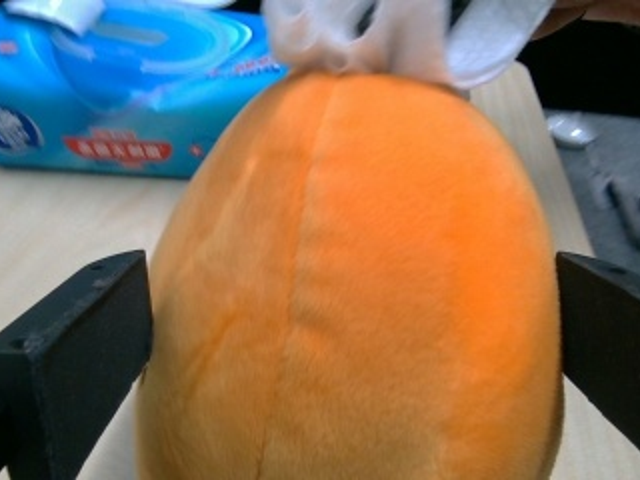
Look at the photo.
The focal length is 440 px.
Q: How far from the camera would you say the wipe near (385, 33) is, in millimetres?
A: 108 mm
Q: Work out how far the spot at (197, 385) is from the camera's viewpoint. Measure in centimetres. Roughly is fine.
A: 8 cm
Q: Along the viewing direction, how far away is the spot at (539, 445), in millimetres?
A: 75 mm
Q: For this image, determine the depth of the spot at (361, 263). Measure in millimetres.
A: 75 mm
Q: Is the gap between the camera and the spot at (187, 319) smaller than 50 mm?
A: no
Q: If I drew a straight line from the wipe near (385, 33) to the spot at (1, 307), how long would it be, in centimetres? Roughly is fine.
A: 20 cm
